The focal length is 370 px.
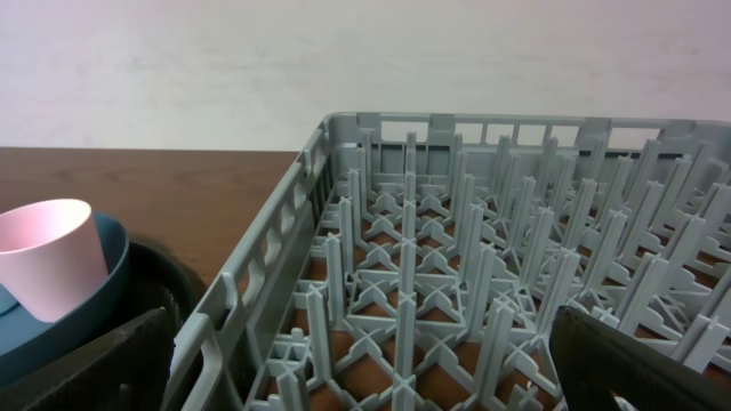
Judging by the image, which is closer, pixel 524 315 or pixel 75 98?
pixel 524 315

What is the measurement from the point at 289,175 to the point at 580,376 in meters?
0.260

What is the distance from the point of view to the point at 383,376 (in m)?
0.268

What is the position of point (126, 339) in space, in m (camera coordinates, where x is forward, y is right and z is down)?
(0.075, -0.048, 0.028)

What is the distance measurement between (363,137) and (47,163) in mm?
541

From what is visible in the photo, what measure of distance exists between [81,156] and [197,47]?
285 millimetres

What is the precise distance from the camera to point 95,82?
0.596 meters

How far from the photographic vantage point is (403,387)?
0.809 ft

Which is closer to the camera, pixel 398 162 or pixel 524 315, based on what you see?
pixel 524 315

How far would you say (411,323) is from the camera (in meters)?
0.224

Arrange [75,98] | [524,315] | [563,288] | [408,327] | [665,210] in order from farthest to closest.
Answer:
[75,98]
[665,210]
[524,315]
[563,288]
[408,327]

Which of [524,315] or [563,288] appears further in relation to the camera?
[524,315]

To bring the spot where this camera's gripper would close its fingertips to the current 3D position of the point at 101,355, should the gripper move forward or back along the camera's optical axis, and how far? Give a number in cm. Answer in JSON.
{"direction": "back", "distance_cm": 2.6}

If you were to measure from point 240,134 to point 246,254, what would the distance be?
436 millimetres

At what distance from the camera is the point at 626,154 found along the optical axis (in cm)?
43.1

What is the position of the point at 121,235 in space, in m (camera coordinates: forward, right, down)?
(0.320, -0.209, 0.028)

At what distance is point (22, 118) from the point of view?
25.24 inches

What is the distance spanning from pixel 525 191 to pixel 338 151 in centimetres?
22.0

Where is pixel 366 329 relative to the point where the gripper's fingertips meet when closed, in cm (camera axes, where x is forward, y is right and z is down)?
(20.5, 0.3, 6.7)

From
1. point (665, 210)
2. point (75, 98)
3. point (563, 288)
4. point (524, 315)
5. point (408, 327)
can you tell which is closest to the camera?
point (408, 327)

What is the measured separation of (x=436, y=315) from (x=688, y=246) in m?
0.210

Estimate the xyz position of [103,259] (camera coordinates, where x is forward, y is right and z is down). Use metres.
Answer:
(0.308, -0.217, 0.047)

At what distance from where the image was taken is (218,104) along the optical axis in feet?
1.949

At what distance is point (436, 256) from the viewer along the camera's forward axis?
1.194 ft

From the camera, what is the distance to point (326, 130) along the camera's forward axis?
0.426 metres

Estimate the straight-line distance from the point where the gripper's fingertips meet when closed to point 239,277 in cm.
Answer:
14.7

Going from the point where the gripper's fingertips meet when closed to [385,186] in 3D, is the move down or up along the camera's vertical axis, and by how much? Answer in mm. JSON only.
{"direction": "up", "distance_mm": 57}
